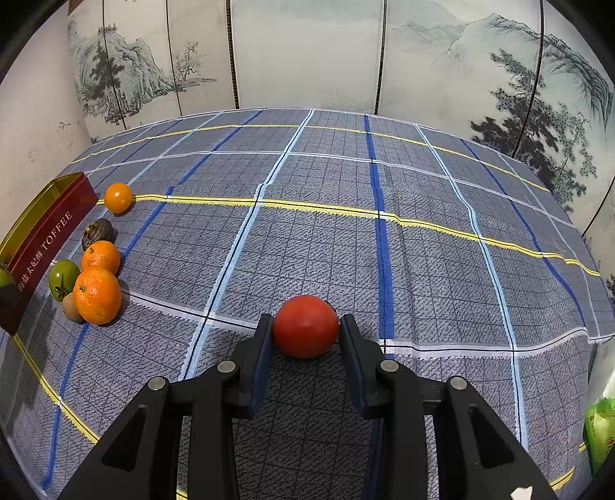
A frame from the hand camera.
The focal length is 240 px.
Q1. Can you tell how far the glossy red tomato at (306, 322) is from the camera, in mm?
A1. Estimated at 102 millimeters.

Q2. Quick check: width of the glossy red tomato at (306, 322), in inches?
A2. 1.2 inches

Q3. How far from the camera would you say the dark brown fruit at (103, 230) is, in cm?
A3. It's 15.7 centimeters away.

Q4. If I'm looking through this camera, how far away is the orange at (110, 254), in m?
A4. 0.137 meters.

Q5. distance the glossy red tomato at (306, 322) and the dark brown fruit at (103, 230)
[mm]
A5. Somewhere around 202 millimeters.

